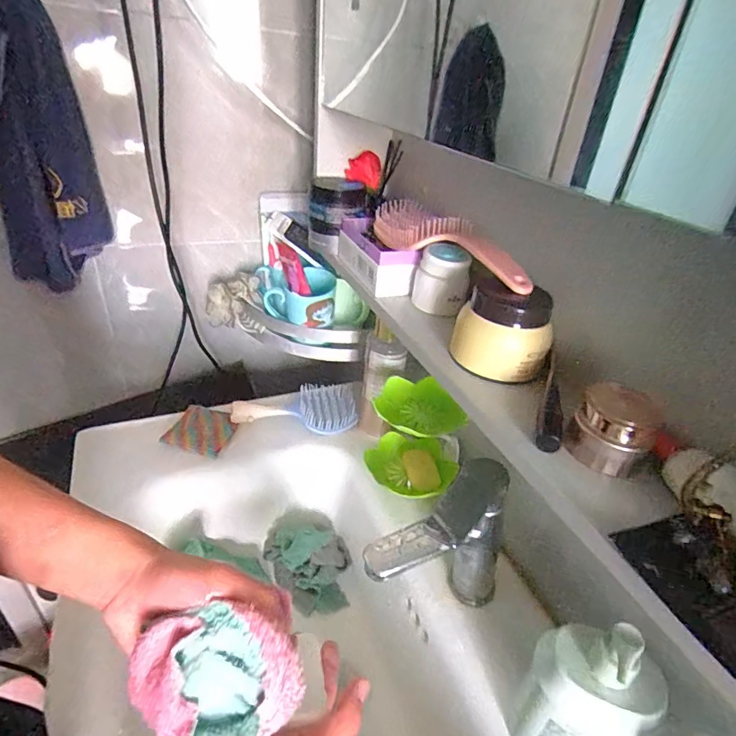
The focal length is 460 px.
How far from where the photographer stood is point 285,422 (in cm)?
69.1

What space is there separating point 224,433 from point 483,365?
42.7 centimetres

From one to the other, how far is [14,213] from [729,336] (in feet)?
2.765

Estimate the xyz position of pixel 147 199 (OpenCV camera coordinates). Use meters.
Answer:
(-0.582, -0.445, 1.224)

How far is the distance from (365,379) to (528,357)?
31.5 cm

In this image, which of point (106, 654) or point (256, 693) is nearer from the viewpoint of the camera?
point (256, 693)

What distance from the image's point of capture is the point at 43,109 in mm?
568

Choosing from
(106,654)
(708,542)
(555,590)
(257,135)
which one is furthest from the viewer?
(257,135)

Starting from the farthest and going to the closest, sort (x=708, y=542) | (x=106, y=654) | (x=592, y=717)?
(x=106, y=654)
(x=592, y=717)
(x=708, y=542)

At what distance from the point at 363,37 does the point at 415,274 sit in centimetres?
42.8

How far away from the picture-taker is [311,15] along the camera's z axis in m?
0.599

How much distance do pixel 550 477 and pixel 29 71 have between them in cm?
71.2

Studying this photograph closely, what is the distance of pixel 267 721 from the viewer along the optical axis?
11.14 inches

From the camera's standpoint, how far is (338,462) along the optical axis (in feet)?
2.191

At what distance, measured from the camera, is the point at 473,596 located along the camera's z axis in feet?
1.620

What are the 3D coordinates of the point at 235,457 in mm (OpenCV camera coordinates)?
(-187, 126, 652)

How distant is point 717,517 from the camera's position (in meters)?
0.250

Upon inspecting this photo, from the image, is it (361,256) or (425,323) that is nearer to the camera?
(425,323)

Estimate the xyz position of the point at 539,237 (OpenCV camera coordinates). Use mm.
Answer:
(176, -134, 474)

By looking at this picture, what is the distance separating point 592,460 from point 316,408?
0.472m

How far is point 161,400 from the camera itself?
871 mm

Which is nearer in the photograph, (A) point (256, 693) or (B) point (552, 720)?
(A) point (256, 693)

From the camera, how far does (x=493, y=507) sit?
404 mm
